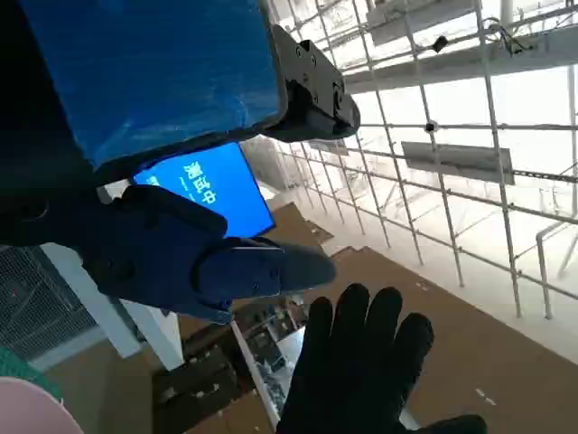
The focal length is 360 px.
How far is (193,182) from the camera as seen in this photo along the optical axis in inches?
46.82

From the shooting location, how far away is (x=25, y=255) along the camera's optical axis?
46.38 inches

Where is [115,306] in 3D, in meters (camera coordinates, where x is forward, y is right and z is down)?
(0.994, -0.488, 0.247)

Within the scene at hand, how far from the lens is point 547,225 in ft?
9.45

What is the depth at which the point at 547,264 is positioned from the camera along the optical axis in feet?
9.65

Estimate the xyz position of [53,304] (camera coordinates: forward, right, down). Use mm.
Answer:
(1218, -813, 295)

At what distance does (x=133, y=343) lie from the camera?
1.03 m

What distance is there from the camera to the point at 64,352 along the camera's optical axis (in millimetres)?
1242

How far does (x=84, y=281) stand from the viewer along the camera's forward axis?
3.098 ft

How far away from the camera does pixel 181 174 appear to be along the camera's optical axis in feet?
3.83

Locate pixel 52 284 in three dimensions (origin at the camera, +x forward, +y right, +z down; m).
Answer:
(1.212, -0.812, 0.225)

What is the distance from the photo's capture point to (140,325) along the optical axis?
1.01 metres
